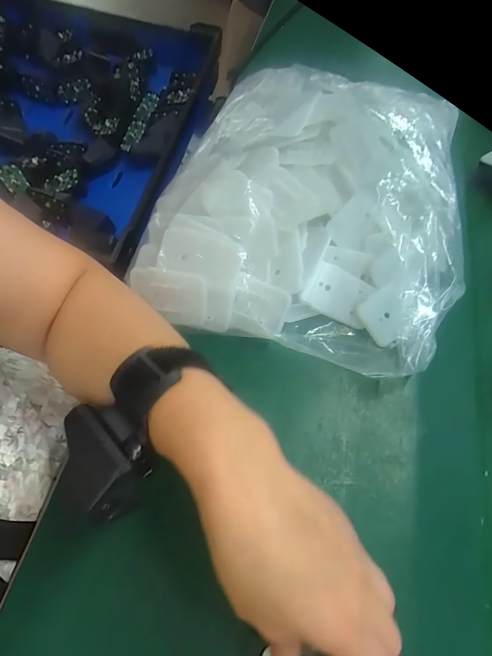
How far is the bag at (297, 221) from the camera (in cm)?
31.7
